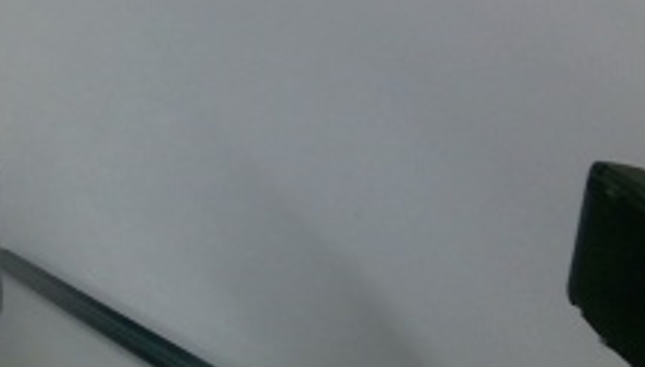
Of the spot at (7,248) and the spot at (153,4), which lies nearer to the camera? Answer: spot at (7,248)
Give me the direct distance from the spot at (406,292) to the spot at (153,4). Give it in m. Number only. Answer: 0.113
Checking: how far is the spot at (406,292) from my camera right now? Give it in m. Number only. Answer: 0.162
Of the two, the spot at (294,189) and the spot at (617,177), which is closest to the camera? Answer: spot at (617,177)
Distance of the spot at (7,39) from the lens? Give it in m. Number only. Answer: 0.181
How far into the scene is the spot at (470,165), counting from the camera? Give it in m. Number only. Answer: 0.178
